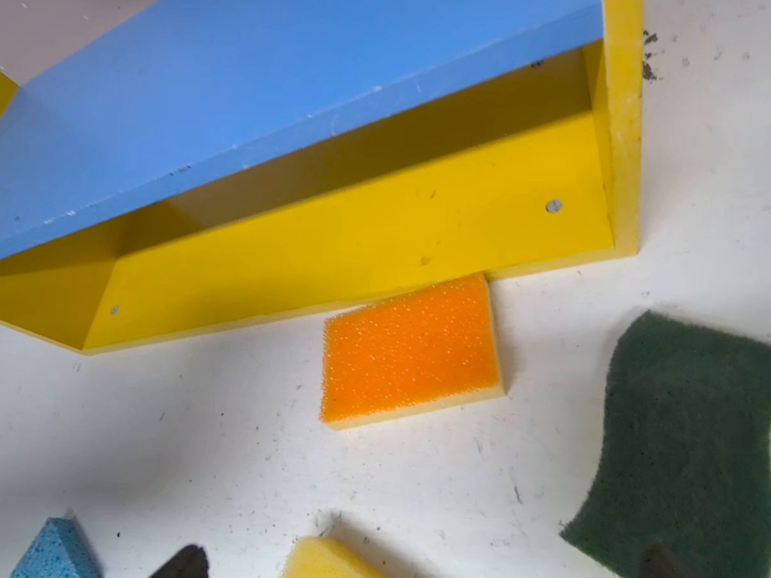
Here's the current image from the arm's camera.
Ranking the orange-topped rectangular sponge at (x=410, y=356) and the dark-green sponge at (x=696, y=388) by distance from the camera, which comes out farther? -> orange-topped rectangular sponge
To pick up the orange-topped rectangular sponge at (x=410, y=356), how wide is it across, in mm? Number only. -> 72
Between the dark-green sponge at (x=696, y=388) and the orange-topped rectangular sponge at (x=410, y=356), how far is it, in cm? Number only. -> 14.7
